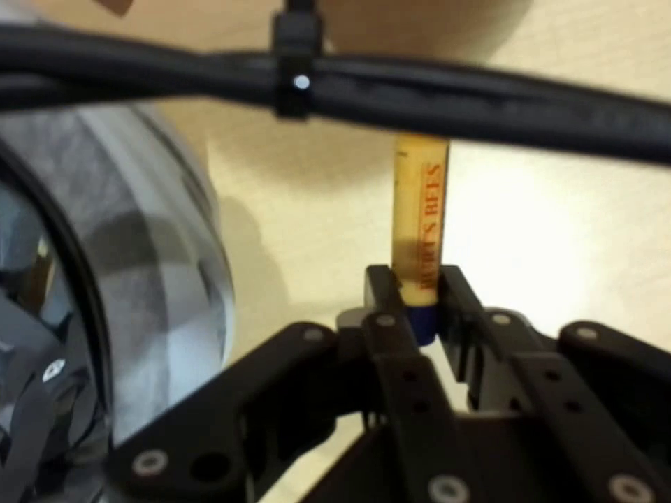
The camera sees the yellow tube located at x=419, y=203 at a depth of 0.15 m.
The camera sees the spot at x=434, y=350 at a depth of 0.28 m.
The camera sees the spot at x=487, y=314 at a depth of 0.14 m.
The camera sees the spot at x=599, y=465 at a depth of 0.08 m.
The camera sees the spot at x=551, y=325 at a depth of 0.27 m.
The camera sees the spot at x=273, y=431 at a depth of 0.11 m.
